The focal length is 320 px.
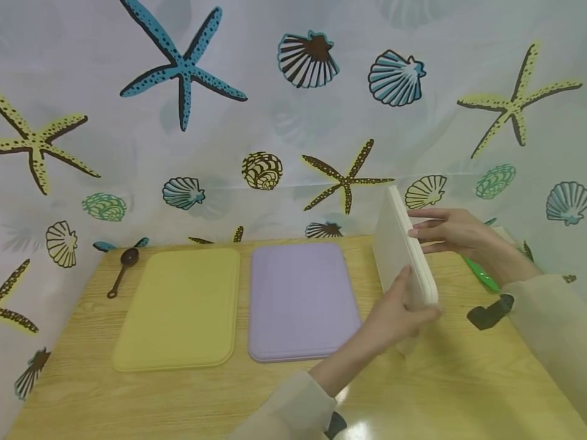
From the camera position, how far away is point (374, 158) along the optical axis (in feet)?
2.152

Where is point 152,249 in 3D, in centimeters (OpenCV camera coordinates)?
(-34.5, 7.9, 78.9)

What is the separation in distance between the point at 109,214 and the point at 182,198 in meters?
0.176

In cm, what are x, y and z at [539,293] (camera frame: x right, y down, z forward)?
(28.2, 9.4, 37.6)

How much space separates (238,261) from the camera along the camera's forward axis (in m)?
0.766

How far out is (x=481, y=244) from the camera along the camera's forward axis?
436 millimetres

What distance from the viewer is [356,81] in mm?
538

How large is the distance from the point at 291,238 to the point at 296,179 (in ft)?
0.659

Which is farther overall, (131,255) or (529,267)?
(131,255)

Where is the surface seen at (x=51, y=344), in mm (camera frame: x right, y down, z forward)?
(-449, 255, 598)

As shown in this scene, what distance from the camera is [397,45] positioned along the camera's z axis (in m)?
0.503

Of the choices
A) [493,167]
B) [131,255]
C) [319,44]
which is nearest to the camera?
[319,44]

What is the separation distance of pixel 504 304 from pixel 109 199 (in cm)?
72.1

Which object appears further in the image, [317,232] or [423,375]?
[317,232]

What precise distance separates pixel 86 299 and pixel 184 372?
0.300 meters

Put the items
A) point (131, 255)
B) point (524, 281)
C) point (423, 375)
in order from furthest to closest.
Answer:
point (131, 255) > point (423, 375) > point (524, 281)

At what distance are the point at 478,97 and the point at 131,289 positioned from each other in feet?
2.624

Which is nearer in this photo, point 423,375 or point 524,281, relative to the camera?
point 524,281

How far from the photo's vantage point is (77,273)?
0.687m

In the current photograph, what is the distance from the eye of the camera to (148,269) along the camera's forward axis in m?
0.745

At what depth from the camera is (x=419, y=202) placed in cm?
75.8

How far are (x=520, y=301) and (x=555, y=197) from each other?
381mm

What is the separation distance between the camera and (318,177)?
67.1 centimetres
